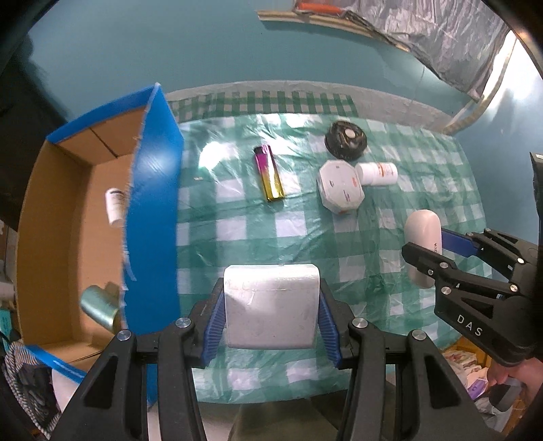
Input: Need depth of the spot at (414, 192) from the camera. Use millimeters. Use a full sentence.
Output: Seen from the camera, the spot at (414, 192) lies at a depth of 262 mm.
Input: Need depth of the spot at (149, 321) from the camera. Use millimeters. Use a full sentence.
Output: Seen from the camera, the spot at (149, 321) lies at a depth of 132 mm.
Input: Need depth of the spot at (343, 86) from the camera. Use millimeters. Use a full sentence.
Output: Seen from the camera, the spot at (343, 86) lies at a depth of 688 mm.
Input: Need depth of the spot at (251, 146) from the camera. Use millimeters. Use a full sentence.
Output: Seen from the camera, the spot at (251, 146) lies at a depth of 267 mm.
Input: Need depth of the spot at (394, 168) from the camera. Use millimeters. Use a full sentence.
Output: Seen from the camera, the spot at (394, 168) lies at a depth of 234 mm.
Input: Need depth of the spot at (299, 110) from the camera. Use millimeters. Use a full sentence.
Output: Seen from the camera, the spot at (299, 110) lies at a depth of 702 mm.
